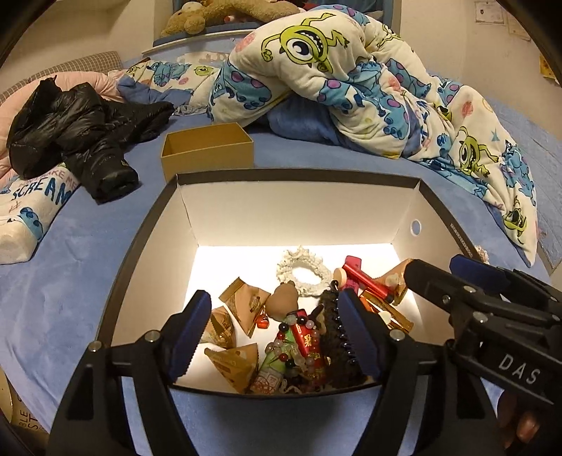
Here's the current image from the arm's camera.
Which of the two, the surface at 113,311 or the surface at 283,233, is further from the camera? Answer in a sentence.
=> Of the surface at 113,311 and the surface at 283,233, the one sitting further away is the surface at 283,233.
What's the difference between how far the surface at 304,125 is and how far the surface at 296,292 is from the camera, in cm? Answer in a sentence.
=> The surface at 304,125 sits deeper in the scene than the surface at 296,292, by 34.4 cm.
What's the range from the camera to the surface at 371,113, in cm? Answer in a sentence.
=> The surface at 371,113 appears at a camera distance of 49.3 cm.
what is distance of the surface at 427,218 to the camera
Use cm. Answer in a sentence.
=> The surface at 427,218 lies at roughly 22.0 cm from the camera.
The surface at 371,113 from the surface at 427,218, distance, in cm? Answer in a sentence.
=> Measured in 3D, the distance from the surface at 371,113 to the surface at 427,218 is 43.0 cm.
